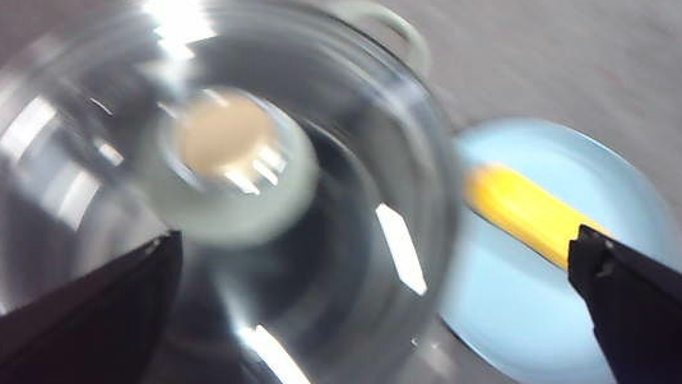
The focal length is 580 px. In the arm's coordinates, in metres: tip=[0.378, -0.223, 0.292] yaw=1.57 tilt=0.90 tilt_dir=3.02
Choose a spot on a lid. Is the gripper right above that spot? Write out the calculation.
Lid: pixel (343, 243)
Going straight down, the gripper lands at: (327, 361)
Error right in the picture ≈ 0.011 m
Error up in the picture ≈ 0.080 m
Picture right, in the arm's axes = (cos(yaw), sin(yaw)) = (cos(1.57), sin(1.57)) = (0.001, 1.000)
Picture up, in the arm's axes = (-sin(yaw), cos(yaw)) = (-1.000, 0.001)
Move = error right × picture right + error up × picture up = 0.011 × (0.001, 1.000) + 0.080 × (-1.000, 0.001) = (-0.080, 0.011) m
New position = tip + move = (0.378, -0.223) + (-0.080, 0.011) = (0.298, -0.212) m
Distance to move = √((-0.080)² + 0.011²) = 0.081 m
Lined up (within 0.02 m)? 0.081 ≥ 0.02, so no
